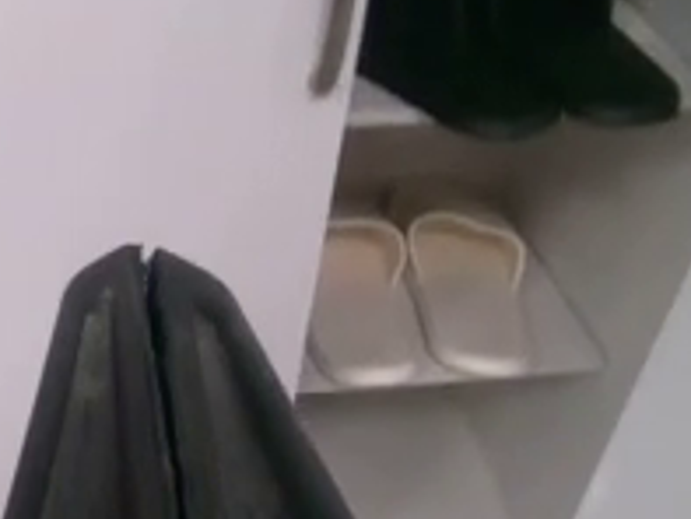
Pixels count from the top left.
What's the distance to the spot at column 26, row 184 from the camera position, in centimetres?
52.7 centimetres
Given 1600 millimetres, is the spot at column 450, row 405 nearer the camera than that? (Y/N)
Y
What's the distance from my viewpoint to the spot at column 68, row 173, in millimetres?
533 millimetres
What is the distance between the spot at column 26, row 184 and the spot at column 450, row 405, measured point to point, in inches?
24.2 inches
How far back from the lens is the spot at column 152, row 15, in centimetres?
49.8 centimetres
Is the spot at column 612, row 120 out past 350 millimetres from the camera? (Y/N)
Y
